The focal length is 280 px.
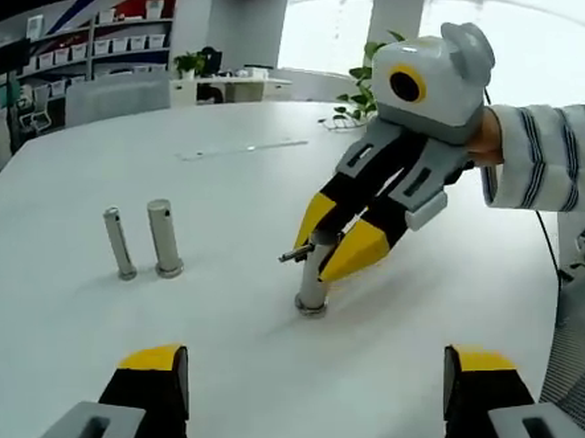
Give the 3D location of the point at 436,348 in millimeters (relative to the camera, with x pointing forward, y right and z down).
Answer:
(181, 111, 102)

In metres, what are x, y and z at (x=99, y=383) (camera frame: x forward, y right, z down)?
(0.127, -0.129, 0.105)

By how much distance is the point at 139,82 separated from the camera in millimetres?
854

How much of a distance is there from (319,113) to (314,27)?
3071mm

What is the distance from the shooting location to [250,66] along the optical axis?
3.59m

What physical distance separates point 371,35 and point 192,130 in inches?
109.08

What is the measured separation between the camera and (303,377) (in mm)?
159

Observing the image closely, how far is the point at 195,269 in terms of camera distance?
0.24 metres

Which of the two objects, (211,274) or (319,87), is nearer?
(211,274)

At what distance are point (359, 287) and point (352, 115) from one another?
618 mm

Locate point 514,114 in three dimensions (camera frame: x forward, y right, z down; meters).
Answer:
(0.178, 0.195, -0.097)

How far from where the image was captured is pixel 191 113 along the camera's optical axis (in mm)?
867

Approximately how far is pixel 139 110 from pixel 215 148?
619 mm

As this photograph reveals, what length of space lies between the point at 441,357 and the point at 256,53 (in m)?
5.05

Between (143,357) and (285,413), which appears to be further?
(285,413)

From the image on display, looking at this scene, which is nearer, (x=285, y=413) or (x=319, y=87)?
(x=285, y=413)

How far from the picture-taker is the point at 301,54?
11.463ft

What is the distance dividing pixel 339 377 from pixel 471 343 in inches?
4.83

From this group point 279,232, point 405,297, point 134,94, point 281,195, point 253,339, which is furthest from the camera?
point 134,94

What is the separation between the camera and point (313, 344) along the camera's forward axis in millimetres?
183

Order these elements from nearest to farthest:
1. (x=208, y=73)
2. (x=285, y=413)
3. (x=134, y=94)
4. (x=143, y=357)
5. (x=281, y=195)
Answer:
(x=143, y=357) < (x=285, y=413) < (x=281, y=195) < (x=134, y=94) < (x=208, y=73)

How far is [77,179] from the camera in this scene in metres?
0.37

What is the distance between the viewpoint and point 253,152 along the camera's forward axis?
1.732ft
